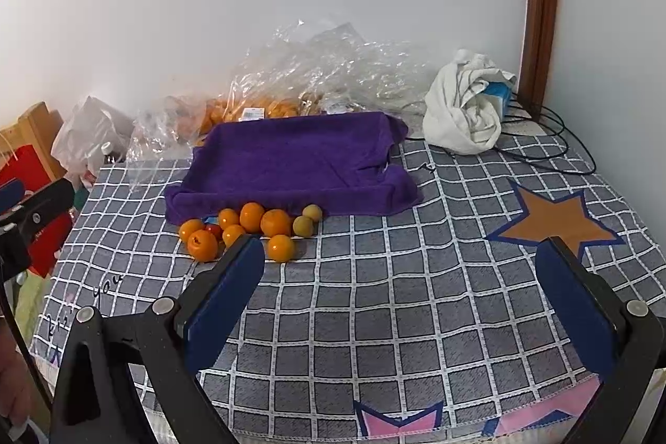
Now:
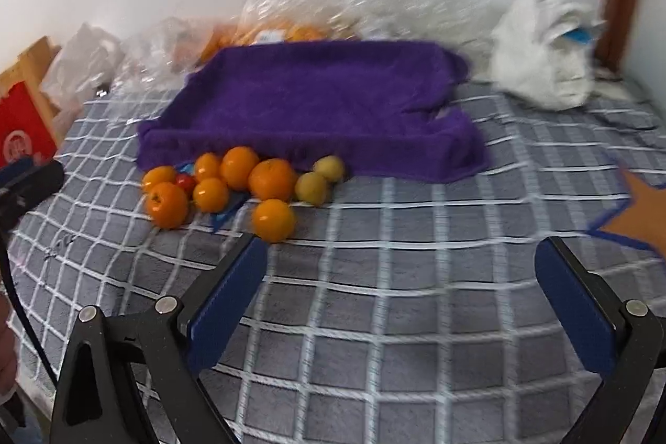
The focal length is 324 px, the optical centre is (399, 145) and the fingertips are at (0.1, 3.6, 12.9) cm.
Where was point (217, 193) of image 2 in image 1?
[239, 235]
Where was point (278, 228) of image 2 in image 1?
[284, 253]
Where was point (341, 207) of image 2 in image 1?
[322, 236]
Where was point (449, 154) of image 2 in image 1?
[390, 197]
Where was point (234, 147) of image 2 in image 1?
[246, 203]
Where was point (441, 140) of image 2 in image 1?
[384, 188]
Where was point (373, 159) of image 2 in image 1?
[340, 205]
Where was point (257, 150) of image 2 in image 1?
[262, 204]
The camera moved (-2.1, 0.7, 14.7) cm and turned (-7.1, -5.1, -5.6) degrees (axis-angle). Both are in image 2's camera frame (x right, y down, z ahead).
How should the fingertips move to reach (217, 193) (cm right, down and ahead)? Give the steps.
In image 1: (239, 235)
Lens distortion: too large to triangulate
Depth ≈ 24.5 cm
Right of the camera ≈ -15.7 cm
Down from the camera ≈ 4.2 cm
From the fingertips = (right, down, depth) - fingertips = (-15.7, 4.2, 24.5) - (0.1, 3.6, 12.9) = (-15.8, 0.6, 11.6) cm
Is that point where the fingertips would close? no
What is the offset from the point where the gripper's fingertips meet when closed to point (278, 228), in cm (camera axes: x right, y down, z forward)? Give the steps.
In image 1: (284, 253)
Lens distortion: too large to triangulate
Depth ≈ 22.7 cm
Right of the camera ≈ -9.2 cm
Down from the camera ≈ 6.3 cm
From the fingertips = (right, down, depth) - fingertips = (-9.2, 6.3, 22.7) - (0.1, 3.6, 12.9) = (-9.3, 2.7, 9.8) cm
Is that point where the fingertips would close? no
